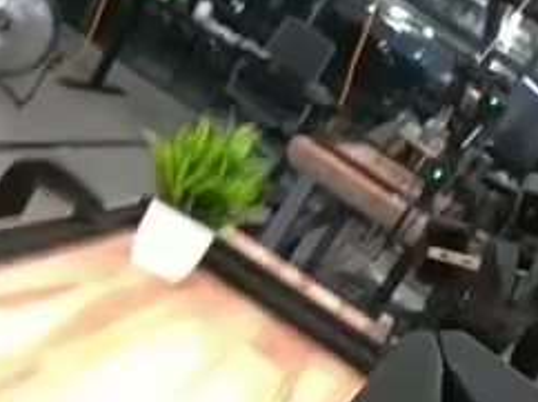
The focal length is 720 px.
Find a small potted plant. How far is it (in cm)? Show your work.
Position in the image: (214, 169)
Edge pixels: (190, 271), (213, 126)
Size in pixels = √((213 - 190)² + (271 - 126)²) = 147 px
Physical size ≈ 15.1 cm
Depth = focal length × physical size / size in pixels = 720 × 15.1 / 147 = 74.0 cm
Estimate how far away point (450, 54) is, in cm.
441.0
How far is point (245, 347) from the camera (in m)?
0.714
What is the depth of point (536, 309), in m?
0.624
